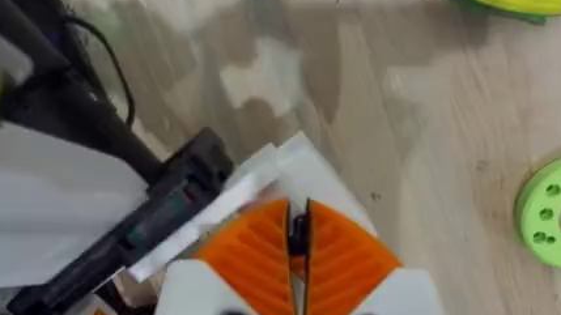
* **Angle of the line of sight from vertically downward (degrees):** 16
